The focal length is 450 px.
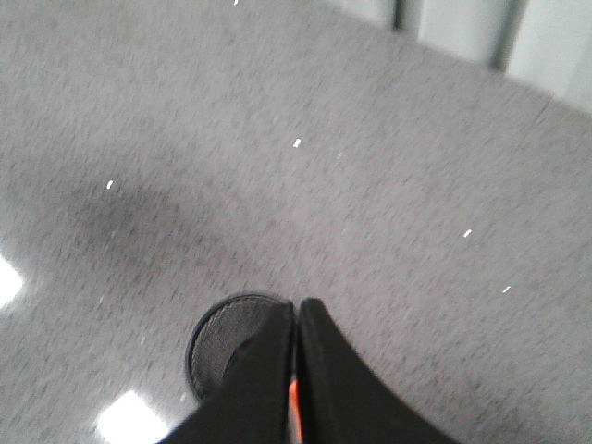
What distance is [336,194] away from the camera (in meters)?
0.485

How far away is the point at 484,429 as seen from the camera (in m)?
0.359

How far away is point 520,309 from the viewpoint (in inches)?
15.87

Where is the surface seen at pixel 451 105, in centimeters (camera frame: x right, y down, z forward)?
(17.7, -12.4, 52.8)

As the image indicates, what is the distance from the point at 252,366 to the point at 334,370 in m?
0.015

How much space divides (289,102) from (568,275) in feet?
1.156

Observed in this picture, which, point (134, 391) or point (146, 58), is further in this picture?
point (146, 58)

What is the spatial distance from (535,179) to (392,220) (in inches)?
5.97

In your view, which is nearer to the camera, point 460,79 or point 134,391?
point 134,391

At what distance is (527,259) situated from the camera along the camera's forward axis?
16.77 inches

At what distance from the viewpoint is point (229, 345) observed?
0.352 m

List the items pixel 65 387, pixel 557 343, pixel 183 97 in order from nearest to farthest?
pixel 557 343
pixel 65 387
pixel 183 97

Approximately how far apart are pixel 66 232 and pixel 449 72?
1.573 feet

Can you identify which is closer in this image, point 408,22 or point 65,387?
point 65,387

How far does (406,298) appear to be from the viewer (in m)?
0.420

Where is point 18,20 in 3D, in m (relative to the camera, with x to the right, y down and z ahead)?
(-0.439, -0.299, 0.710)

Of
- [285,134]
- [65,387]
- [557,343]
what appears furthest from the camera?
[285,134]

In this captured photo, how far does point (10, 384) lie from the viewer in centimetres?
42.0

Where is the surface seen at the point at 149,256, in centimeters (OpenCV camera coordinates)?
(-15.6, 4.6, 47.2)

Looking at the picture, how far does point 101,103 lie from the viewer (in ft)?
1.961

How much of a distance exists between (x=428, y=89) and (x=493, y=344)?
303 mm

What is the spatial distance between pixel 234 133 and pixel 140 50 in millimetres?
220

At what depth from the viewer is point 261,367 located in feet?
0.266
